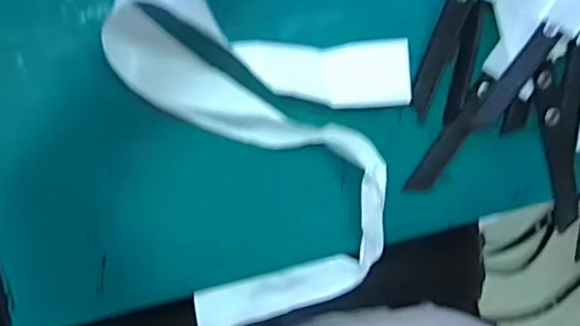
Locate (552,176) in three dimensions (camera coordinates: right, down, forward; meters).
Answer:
(0.212, 0.011, 0.438)

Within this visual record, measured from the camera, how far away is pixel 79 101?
0.41 metres

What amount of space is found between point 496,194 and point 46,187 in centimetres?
34.3

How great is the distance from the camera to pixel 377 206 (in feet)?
1.34

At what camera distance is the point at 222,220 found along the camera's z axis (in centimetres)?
44.4

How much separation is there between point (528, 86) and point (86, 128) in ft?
1.11

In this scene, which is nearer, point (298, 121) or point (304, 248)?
point (298, 121)

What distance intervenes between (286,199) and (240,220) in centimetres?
4.1

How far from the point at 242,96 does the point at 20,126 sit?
0.16 m

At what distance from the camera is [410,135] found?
16.84 inches

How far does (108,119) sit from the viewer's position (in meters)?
0.42

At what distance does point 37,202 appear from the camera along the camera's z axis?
413 mm

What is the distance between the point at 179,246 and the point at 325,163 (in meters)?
0.13

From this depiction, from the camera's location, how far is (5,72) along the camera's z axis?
0.40 metres

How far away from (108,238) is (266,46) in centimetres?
18.4

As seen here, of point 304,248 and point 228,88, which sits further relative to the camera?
point 304,248

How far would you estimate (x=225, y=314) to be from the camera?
42.7 cm

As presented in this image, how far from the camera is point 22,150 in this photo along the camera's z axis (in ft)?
1.34

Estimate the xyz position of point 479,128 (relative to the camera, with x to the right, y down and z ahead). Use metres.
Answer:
(0.150, -0.028, 0.431)

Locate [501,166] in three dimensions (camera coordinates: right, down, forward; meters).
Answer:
(0.170, 0.003, 0.439)
